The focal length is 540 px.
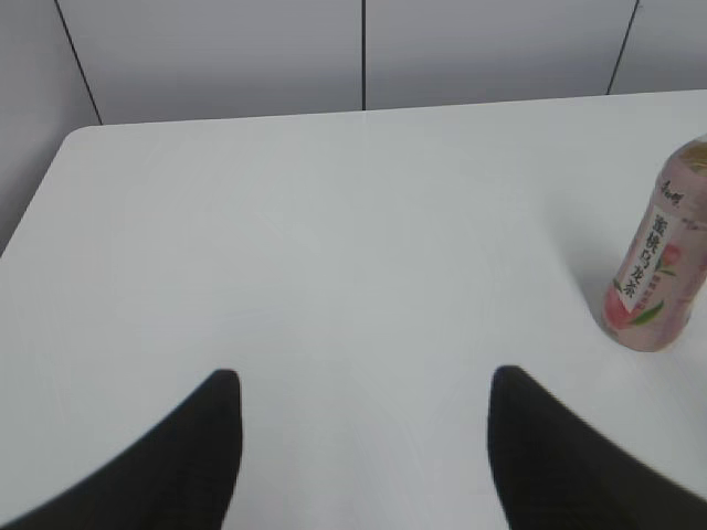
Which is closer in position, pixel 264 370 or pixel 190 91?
pixel 264 370

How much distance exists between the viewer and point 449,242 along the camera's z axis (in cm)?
49.4

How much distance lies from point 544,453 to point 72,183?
1.888ft

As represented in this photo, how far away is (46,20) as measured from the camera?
0.61 m

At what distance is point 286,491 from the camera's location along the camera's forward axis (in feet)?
1.08

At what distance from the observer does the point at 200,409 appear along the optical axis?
0.321 ft

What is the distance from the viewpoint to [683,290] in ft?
1.20

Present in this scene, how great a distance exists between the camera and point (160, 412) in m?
0.37

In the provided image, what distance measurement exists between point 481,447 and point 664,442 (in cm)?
11.9

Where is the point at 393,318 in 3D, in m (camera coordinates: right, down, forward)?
(0.030, 0.054, 0.428)

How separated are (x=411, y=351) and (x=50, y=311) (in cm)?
28.6

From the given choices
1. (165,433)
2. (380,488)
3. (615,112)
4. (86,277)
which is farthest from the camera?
(615,112)

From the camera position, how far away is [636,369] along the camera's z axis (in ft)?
1.30

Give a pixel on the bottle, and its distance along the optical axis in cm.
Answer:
(662, 266), 35.9 cm

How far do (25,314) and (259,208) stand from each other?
213mm

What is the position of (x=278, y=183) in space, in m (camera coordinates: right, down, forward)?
(-0.080, -0.068, 0.559)

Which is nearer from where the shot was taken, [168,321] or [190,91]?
[168,321]

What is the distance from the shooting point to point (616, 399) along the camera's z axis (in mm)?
376
